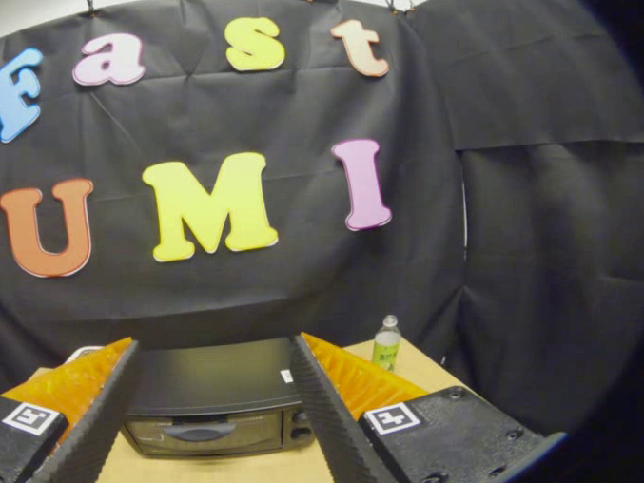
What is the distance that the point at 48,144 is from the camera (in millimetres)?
593

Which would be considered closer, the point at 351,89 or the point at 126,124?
the point at 126,124

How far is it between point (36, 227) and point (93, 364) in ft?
2.809

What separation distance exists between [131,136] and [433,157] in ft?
3.310

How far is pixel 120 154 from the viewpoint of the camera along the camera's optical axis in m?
0.692

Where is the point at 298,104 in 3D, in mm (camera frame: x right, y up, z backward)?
(-48, 491, -898)

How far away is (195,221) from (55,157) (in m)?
0.480

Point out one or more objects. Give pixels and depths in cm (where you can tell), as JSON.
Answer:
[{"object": "black cloth wall", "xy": [192, 300], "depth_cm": 77.1}, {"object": "toaster oven", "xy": [212, 407], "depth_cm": 38.0}, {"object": "small clear bottle", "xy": [387, 343]}]

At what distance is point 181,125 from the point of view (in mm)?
758

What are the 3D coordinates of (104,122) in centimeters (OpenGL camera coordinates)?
(-58.9, 39.8, -66.1)

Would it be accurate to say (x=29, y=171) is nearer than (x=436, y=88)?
Yes

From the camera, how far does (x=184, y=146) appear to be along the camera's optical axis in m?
0.766

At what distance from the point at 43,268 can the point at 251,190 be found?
662 mm

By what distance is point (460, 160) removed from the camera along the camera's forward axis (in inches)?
42.69

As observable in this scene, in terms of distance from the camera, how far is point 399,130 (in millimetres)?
1010

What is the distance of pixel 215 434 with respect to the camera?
1.131ft

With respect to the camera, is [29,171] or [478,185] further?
[478,185]

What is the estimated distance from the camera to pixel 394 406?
3.23 inches
